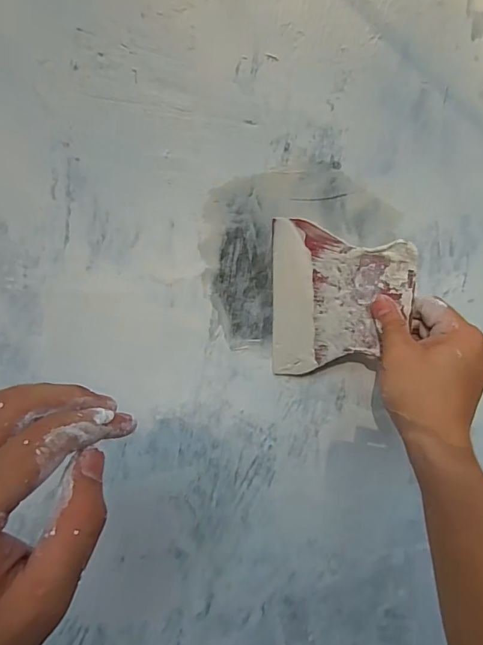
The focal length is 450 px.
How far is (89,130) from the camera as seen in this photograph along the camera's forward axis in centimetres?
28.8

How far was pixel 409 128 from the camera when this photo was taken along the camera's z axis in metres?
0.34

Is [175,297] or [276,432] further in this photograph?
[276,432]

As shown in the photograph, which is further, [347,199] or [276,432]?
[276,432]

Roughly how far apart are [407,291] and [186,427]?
199 mm

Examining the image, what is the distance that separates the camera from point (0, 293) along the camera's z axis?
301mm

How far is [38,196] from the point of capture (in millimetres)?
290

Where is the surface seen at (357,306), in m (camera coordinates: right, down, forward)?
(0.088, -0.012, 0.336)

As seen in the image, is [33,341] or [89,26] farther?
[33,341]

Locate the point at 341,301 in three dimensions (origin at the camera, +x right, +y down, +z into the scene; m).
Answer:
(0.076, -0.016, 0.338)

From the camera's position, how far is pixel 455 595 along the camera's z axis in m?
0.26

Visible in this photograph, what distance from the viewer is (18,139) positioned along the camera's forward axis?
0.28 m

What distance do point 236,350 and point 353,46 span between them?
238 mm

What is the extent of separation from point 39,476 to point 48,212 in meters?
0.19

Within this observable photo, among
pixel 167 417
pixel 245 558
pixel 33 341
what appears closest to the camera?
pixel 33 341

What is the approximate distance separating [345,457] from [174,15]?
369mm

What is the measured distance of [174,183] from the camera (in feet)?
1.01

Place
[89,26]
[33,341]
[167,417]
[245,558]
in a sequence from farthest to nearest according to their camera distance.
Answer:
[245,558] → [167,417] → [33,341] → [89,26]

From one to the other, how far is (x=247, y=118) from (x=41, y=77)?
5.13 inches

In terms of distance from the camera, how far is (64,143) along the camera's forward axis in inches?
11.30

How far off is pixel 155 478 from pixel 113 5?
332 millimetres

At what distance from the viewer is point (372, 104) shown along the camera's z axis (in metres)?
0.33

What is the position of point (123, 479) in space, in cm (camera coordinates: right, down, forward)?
(-9.3, 12.4, 36.2)
